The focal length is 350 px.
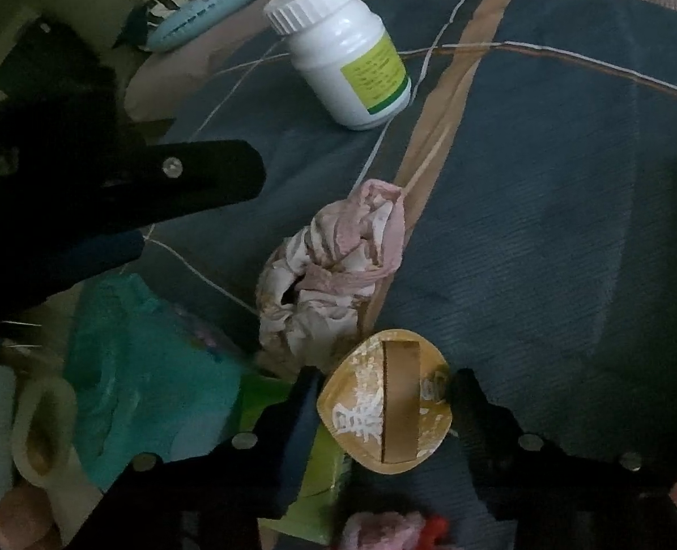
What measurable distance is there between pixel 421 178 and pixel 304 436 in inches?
5.14

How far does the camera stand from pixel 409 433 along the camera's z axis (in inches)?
4.11

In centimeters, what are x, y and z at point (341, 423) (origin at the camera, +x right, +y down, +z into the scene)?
(0.0, 4.5, 9.9)

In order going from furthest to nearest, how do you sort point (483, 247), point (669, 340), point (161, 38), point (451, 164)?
point (161, 38)
point (451, 164)
point (483, 247)
point (669, 340)

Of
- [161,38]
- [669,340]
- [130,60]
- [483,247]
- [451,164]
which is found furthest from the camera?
[130,60]

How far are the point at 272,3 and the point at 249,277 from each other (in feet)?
0.52

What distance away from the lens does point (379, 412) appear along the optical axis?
0.337 ft

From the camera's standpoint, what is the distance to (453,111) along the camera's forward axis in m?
0.17

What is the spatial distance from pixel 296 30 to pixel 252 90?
0.17 metres

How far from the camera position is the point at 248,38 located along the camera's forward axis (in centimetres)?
51.5

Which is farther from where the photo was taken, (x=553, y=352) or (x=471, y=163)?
(x=471, y=163)

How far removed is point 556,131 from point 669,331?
108 millimetres

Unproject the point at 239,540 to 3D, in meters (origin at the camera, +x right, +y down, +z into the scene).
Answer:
(-0.021, 0.049, 0.050)

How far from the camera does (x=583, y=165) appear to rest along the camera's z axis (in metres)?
0.12

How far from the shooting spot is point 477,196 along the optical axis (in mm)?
146

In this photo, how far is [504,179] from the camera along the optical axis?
5.61 inches

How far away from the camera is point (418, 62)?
206 mm

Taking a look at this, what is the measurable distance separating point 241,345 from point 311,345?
0.06 meters

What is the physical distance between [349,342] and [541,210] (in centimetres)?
10.0

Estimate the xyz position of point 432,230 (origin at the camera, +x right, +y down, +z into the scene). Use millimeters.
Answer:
(42, -20, 152)

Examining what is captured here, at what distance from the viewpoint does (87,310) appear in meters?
0.13

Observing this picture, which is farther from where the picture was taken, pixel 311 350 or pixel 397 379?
pixel 311 350

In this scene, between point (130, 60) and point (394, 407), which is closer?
point (394, 407)
